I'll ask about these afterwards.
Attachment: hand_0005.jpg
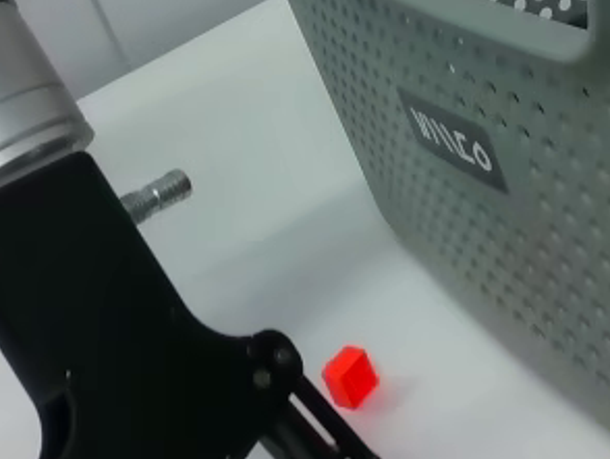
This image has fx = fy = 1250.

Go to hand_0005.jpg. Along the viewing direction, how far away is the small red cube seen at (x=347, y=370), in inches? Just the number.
16.4
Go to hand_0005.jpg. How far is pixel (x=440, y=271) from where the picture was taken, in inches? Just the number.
17.2
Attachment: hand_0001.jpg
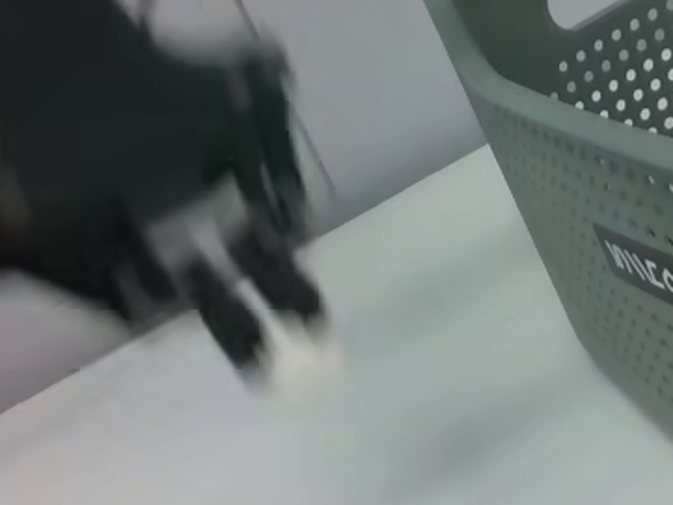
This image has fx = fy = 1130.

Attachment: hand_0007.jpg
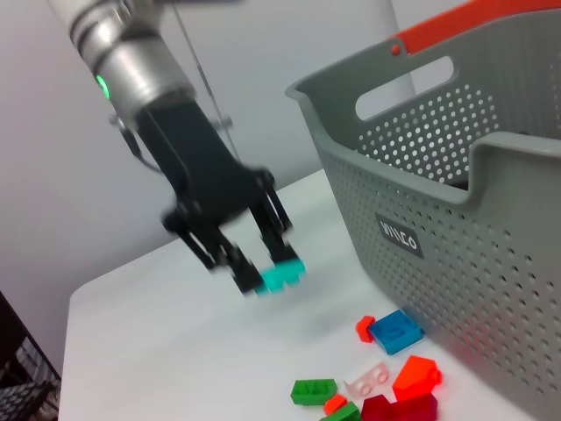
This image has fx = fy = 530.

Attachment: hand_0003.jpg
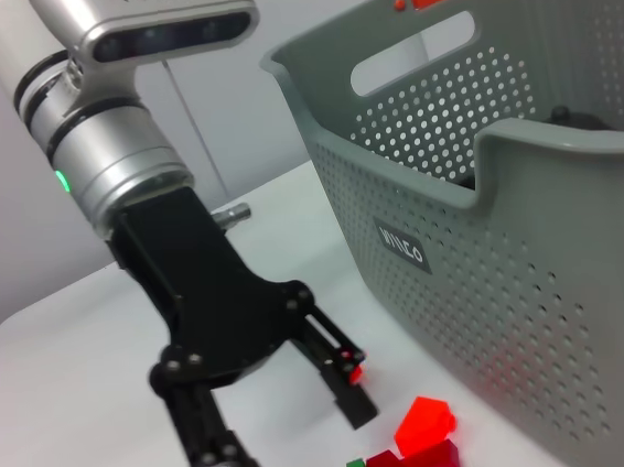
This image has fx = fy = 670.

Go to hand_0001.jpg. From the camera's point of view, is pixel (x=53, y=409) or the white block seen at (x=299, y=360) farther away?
pixel (x=53, y=409)
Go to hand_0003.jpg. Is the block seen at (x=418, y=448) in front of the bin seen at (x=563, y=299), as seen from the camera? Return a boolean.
false
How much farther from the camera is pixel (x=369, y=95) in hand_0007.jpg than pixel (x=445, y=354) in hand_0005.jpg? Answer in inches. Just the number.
16.8
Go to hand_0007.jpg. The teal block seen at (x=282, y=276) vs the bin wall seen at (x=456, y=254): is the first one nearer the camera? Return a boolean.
false
